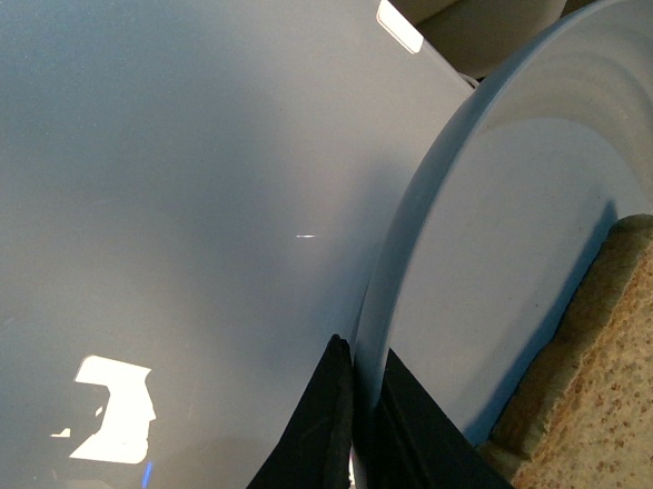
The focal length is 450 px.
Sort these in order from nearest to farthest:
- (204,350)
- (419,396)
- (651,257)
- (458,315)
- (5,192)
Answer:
1. (419,396)
2. (458,315)
3. (651,257)
4. (5,192)
5. (204,350)

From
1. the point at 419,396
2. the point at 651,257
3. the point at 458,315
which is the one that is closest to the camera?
the point at 419,396

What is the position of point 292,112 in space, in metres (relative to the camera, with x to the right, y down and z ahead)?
(-0.032, -0.123, 0.418)

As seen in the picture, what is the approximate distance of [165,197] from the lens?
34.6 cm

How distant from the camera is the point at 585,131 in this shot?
149 millimetres

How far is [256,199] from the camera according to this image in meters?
0.394

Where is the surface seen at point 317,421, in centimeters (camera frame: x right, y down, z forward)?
(-0.1, 2.9, 7.1)

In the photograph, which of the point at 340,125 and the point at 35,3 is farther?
the point at 340,125

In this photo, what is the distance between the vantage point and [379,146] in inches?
19.02

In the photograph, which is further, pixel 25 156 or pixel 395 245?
pixel 25 156

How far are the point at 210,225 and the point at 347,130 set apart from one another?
179mm

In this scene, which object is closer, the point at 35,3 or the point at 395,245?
the point at 395,245

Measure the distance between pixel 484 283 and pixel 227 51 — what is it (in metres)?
0.336

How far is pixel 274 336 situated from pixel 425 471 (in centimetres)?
34.5

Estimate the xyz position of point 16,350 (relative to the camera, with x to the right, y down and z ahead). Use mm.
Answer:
(-204, 70, 283)

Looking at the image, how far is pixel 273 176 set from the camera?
1.328 feet

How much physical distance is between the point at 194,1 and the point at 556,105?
0.332 m

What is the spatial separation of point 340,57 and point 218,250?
237 mm

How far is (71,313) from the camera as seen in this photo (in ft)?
0.996

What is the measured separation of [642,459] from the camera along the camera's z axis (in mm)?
142

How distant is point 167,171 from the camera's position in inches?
13.71

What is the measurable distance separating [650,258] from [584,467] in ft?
0.235

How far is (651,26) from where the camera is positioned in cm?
12.8
